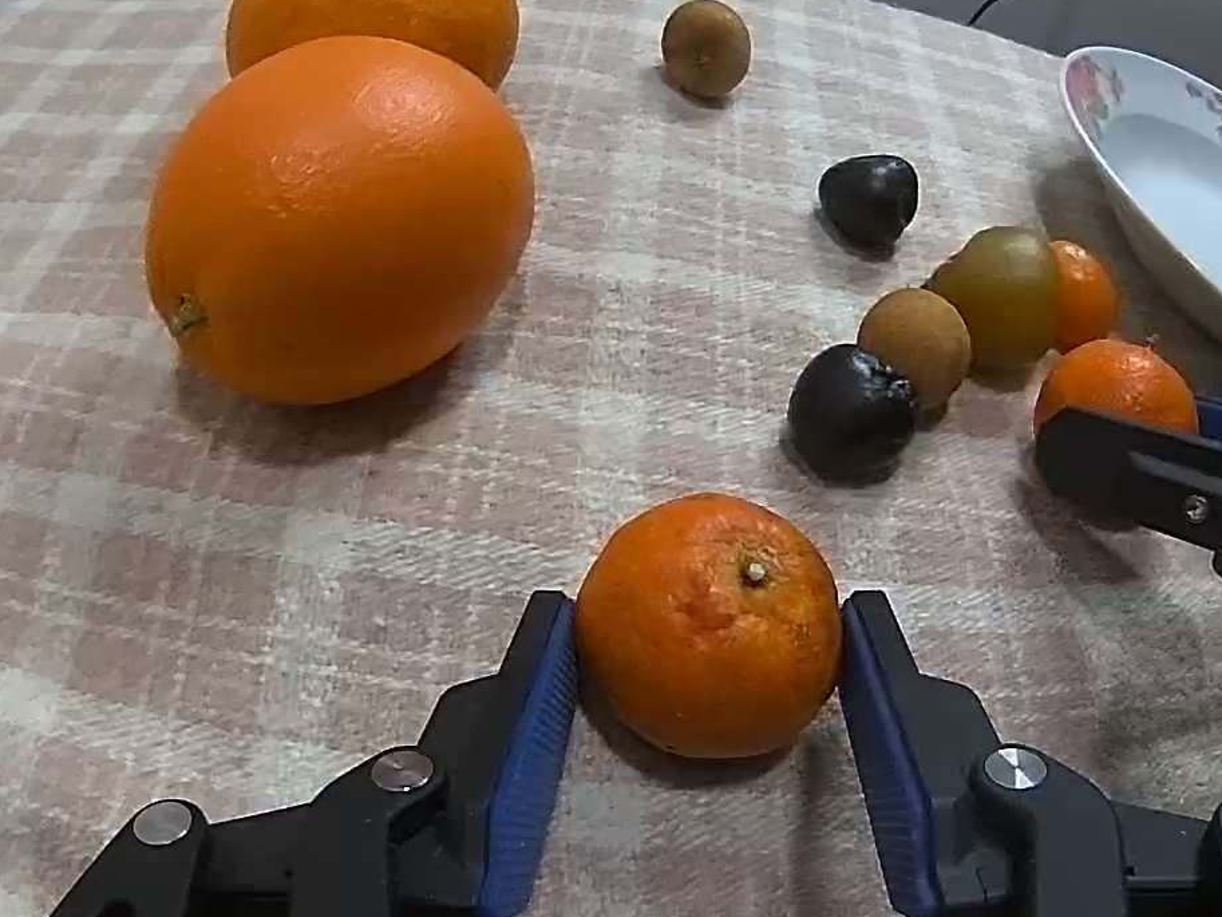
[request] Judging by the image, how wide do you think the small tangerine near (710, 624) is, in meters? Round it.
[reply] approximately 0.04 m
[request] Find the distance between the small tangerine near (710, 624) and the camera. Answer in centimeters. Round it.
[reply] approximately 10 cm
